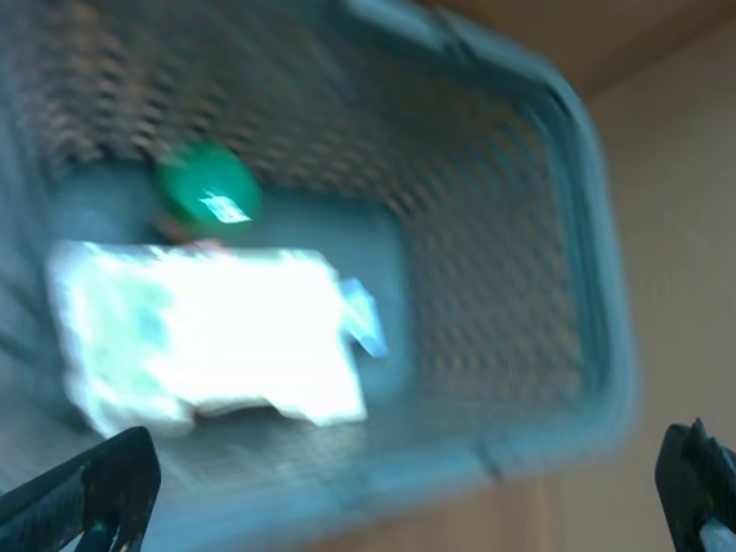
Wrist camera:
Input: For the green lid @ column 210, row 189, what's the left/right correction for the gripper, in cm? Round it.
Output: left: 15
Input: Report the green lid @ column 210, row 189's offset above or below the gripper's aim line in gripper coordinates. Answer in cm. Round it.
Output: down: 4
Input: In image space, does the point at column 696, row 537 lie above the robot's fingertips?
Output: no
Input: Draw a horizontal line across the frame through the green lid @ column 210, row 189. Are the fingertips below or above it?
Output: below
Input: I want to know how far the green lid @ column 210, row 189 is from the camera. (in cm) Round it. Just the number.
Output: 38
